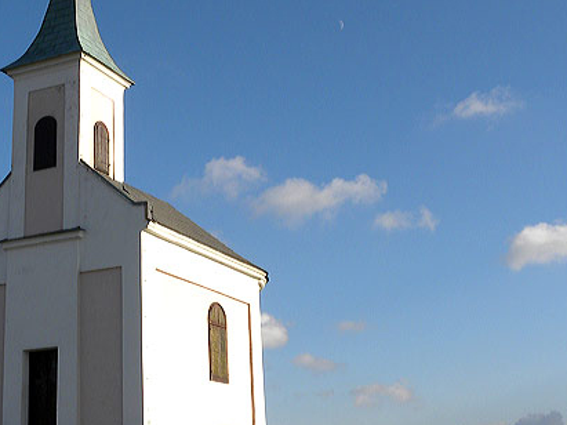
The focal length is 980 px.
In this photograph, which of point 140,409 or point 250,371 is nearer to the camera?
point 140,409

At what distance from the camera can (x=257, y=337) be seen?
1286 inches

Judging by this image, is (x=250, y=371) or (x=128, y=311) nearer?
(x=128, y=311)

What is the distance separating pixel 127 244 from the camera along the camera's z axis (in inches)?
1031

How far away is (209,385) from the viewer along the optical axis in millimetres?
28577

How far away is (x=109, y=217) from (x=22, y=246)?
2.88 metres

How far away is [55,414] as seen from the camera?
25902 mm

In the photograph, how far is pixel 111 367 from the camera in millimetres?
25537

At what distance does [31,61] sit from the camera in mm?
29381

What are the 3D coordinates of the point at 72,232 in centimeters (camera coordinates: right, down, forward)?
(-586, 56, 2675)

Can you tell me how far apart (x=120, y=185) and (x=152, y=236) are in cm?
228

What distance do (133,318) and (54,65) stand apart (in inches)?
341

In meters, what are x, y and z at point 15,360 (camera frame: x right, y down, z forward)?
(-7.40, 4.11, 26.46)

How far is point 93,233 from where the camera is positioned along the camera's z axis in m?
26.8

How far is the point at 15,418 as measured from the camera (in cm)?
2603

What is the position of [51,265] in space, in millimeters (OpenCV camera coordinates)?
(-6500, 1492, 26955)

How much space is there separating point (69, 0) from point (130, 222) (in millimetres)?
8856

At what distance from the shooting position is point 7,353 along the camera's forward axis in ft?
87.4

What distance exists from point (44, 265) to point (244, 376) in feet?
25.6

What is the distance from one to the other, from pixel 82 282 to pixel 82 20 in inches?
353
